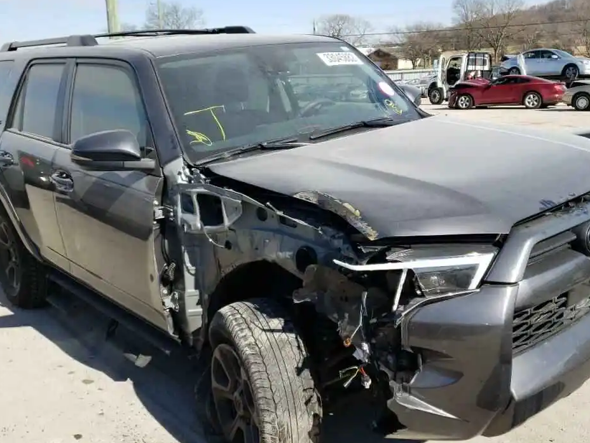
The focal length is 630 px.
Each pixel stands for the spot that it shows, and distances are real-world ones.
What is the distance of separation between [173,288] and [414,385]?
4.63 ft

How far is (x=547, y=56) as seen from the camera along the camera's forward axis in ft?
107

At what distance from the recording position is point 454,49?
3058 inches

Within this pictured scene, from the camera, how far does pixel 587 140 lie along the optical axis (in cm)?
330

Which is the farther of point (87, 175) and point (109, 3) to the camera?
point (109, 3)

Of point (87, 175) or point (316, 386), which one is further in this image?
point (87, 175)

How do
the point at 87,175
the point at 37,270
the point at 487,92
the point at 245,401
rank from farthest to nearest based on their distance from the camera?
the point at 487,92, the point at 37,270, the point at 87,175, the point at 245,401

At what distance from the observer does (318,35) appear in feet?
14.3

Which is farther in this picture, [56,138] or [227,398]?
[56,138]

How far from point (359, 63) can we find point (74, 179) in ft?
6.46

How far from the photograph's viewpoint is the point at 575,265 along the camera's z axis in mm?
2374

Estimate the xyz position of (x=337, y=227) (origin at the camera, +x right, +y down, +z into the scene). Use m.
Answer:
(0.16, 0.02, 2.31)

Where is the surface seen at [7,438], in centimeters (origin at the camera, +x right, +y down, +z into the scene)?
(-153, 116, 337)

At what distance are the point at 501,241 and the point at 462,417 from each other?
0.62m

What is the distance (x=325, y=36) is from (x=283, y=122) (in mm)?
1332

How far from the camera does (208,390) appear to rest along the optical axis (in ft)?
10.5

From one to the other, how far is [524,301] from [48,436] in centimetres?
258

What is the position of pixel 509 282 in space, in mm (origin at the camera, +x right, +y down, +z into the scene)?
(727, 208, 2122)

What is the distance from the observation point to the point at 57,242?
4.16m

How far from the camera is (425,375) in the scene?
2.15m

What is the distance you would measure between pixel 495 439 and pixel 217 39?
2712 mm

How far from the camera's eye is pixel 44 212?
4193 millimetres

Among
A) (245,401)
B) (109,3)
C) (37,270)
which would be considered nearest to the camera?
(245,401)
